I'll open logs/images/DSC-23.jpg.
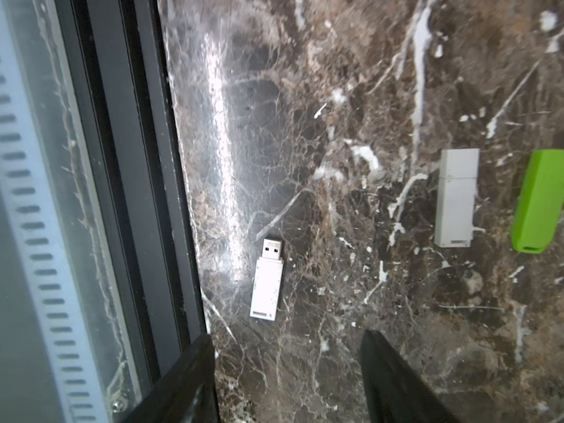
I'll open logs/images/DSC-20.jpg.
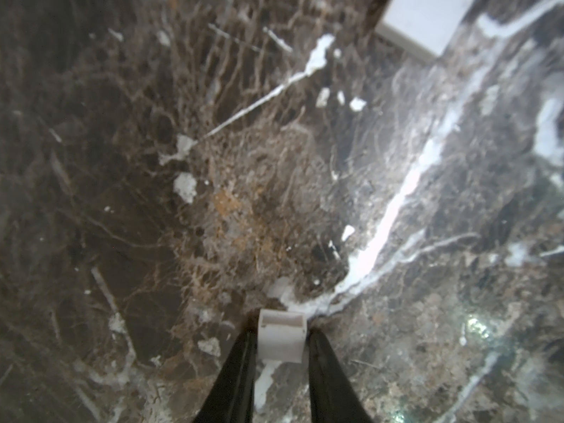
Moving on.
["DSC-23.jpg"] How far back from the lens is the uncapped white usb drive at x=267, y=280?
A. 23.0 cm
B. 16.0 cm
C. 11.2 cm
B
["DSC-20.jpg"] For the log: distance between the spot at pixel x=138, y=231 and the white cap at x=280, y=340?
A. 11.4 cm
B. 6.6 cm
B
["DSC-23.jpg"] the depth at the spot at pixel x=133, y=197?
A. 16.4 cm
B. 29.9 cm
A
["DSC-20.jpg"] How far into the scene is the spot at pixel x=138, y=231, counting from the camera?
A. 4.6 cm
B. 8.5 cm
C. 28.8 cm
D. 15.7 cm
B
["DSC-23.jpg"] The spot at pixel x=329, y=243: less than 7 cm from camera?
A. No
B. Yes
A
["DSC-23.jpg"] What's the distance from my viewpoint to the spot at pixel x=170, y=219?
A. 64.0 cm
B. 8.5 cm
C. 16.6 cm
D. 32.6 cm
C
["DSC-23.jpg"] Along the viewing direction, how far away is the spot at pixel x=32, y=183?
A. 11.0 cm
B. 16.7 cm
B
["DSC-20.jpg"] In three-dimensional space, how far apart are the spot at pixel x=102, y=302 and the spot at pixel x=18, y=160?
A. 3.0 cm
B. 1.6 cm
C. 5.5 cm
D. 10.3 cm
C
